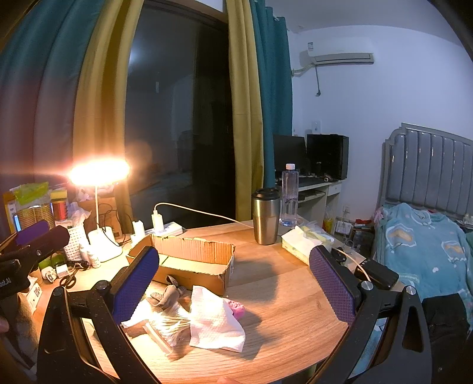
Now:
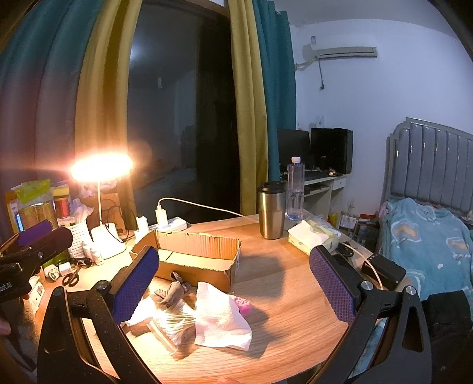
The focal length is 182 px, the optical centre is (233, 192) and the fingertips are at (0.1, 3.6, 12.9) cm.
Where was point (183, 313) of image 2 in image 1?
[179, 316]
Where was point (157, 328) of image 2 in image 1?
[153, 329]
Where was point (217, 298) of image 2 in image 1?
[211, 301]
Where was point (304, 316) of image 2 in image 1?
[297, 319]
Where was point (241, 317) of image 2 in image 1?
[235, 320]
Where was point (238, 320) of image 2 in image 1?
[232, 322]
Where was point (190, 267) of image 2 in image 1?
[185, 271]
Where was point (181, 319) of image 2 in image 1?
[176, 321]
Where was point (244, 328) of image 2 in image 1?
[237, 330]
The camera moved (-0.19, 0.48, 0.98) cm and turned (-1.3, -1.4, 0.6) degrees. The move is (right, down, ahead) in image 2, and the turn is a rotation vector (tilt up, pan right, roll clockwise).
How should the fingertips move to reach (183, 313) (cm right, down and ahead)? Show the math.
Match in image 1: (179, 316)
Lens distortion: too large to triangulate
Depth ≈ 25.5 cm
Right of the camera ≈ -8.6 cm
Down from the camera ≈ 20.9 cm
Offset = (right, down, depth) - fingertips = (-8.6, 20.9, 25.5) - (0.1, 3.6, 12.9) = (-8.7, 17.3, 12.6) cm
Between the fingers? no
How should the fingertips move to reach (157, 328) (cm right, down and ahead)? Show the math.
Match in image 1: (153, 329)
Lens distortion: too large to triangulate
Depth ≈ 23.0 cm
Right of the camera ≈ -13.3 cm
Down from the camera ≈ 23.4 cm
Offset = (right, down, depth) - fingertips = (-13.3, 23.4, 23.0) - (0.1, 3.6, 12.9) = (-13.4, 19.8, 10.1) cm
Between the fingers? no
